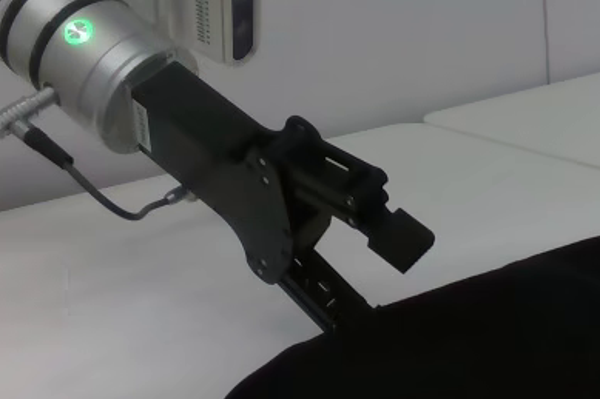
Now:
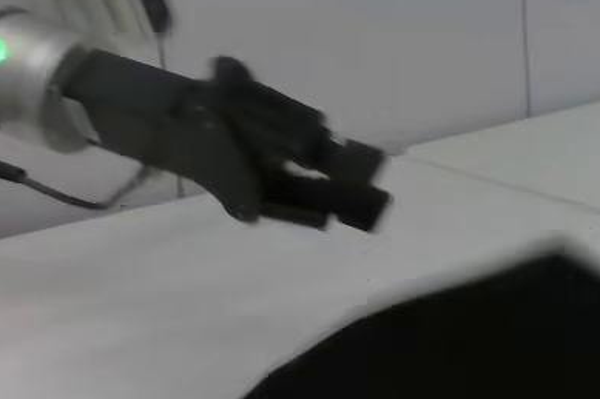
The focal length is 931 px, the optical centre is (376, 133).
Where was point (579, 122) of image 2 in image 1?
[599, 88]
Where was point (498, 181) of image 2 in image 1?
[521, 146]
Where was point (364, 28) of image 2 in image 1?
out of view
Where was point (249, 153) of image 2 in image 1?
moved
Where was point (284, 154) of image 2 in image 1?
moved
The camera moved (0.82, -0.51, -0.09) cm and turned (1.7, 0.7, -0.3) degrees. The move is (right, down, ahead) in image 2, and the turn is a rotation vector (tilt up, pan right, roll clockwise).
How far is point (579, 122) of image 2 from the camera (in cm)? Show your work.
Match in image 1: (599, 88)
Lens distortion: small
With the camera's turn undone = (599, 88) rotated by (-1.7, -0.7, 0.3) degrees = (587, 117)
Parallax in x = 587 - 579 = 8 px, too small to triangulate
Estimated depth ≈ 98.3 cm
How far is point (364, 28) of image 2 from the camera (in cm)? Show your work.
Match in image 1: out of view, so can't triangulate
Estimated depth ≈ 89.9 cm
